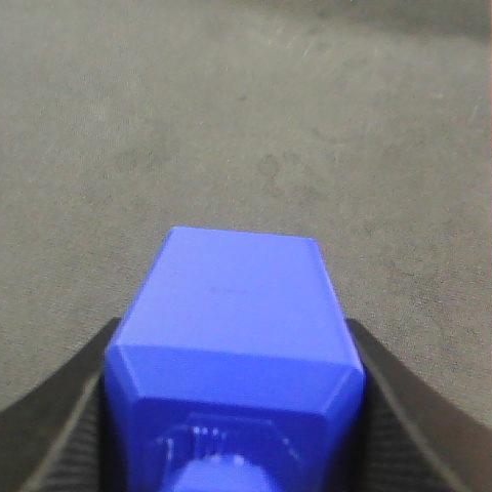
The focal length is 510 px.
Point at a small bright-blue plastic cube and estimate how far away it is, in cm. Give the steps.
Location: (234, 378)
Opposite edges: (106, 359), (359, 359)
Span in pixels = 359 - 106 = 253 px
Physical span ~ 4.5 cm
Depth = focal length * physical span / span in pixels = 510 * 4.5 / 253 = 9.1 cm
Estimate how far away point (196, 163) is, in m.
0.440
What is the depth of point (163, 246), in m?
0.143
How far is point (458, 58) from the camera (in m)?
0.522
